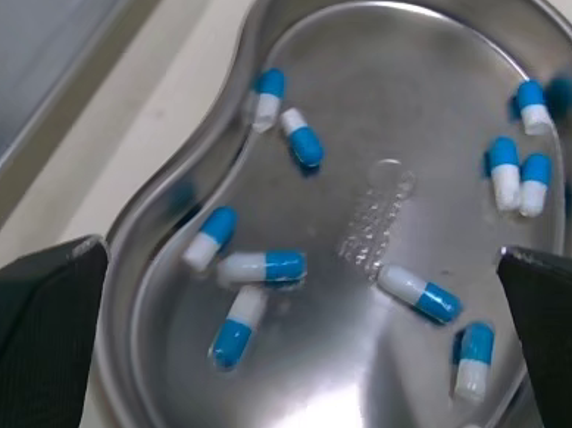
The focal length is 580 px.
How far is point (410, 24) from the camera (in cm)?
19.6
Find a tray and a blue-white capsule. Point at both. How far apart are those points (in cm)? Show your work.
Tray: at (405, 44), depth ≈ 19.4 cm
Blue-white capsule: at (425, 297), depth ≈ 15.4 cm
Gap across the image ≈ 8.1 cm
Depth gap = 19.4 - 15.4 = 4.0 cm
Total distance = sqrt(gap across the image^2 + depth gap^2) = sqrt(8.1^2 + 4.0^2) = 9.0 cm
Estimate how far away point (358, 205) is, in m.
0.17
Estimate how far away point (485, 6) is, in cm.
18.9
